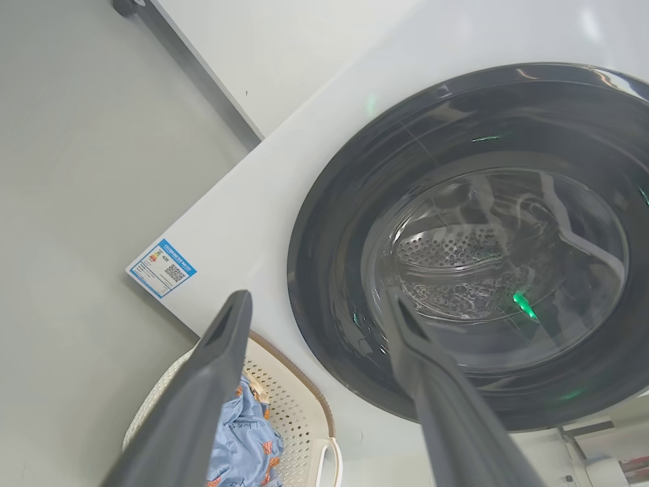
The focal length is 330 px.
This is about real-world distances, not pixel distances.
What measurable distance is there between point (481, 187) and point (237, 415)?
468 mm

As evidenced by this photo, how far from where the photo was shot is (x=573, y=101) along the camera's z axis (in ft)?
1.009

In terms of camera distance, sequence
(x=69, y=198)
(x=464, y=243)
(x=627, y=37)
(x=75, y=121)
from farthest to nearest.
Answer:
1. (x=75, y=121)
2. (x=69, y=198)
3. (x=464, y=243)
4. (x=627, y=37)

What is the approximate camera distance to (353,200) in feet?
1.255

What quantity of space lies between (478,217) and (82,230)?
0.606 meters

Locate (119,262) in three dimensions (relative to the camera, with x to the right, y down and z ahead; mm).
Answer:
(-355, 32, 550)

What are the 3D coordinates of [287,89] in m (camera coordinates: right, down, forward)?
(-0.106, -0.434, 0.948)

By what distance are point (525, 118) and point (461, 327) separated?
1.035ft

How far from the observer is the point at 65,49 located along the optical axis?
699 millimetres

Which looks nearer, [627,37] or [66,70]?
[627,37]

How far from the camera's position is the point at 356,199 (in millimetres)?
382

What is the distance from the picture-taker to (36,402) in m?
0.364

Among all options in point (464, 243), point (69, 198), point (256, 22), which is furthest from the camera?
point (256, 22)

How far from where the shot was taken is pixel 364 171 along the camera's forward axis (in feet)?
1.187

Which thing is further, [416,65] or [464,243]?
[464,243]

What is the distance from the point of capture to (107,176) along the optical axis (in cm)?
62.3

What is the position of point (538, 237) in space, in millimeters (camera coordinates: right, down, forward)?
(267, -8, 425)

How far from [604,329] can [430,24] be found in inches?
15.95

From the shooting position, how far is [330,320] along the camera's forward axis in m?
0.452

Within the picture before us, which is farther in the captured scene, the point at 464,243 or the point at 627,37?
the point at 464,243

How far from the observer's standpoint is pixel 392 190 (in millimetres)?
389

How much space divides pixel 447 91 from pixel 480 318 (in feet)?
1.118

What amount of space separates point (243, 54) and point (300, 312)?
2.684 ft
